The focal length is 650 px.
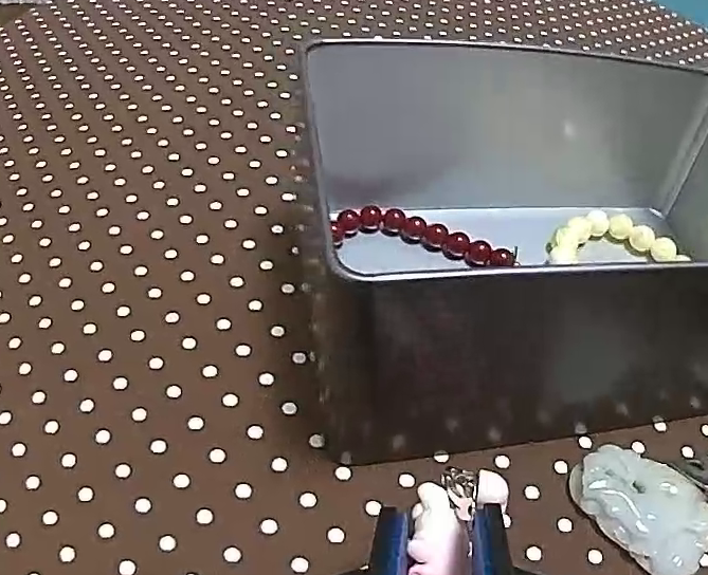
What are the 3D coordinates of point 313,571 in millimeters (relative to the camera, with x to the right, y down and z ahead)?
(-11, 67, 146)

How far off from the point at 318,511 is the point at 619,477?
80mm

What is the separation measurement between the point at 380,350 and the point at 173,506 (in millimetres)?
71

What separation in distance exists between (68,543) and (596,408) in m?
0.143

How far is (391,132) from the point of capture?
0.204m

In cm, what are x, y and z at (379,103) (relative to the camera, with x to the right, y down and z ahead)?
(0.7, -5.7, 19.5)

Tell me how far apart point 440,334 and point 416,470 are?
53 millimetres

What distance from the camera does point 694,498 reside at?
15.2cm

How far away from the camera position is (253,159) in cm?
25.1

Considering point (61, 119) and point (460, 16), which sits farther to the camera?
point (460, 16)

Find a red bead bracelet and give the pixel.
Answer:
(421, 234)

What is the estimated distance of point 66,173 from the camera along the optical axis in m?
0.243

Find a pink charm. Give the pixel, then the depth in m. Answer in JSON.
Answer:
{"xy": [441, 554], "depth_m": 0.129}

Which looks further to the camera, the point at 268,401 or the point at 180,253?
the point at 180,253

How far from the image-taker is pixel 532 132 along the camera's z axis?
0.210 m

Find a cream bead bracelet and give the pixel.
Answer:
(617,234)

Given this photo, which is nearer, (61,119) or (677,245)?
(677,245)

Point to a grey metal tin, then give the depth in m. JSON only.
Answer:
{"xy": [601, 342], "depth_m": 0.140}

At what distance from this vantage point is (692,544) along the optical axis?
143mm

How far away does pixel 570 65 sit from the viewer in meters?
0.190

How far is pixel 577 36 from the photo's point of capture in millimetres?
359
